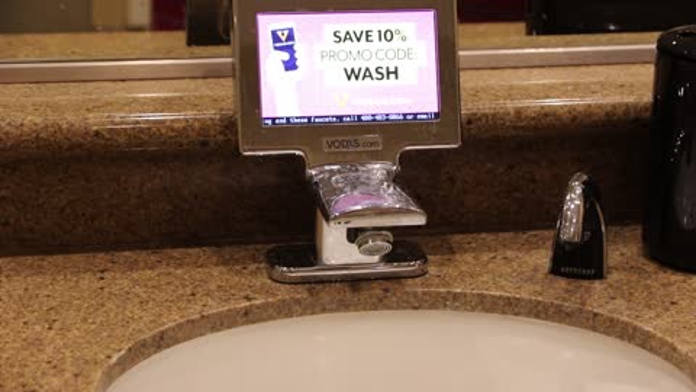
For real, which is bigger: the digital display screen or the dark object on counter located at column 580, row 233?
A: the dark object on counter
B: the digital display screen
B

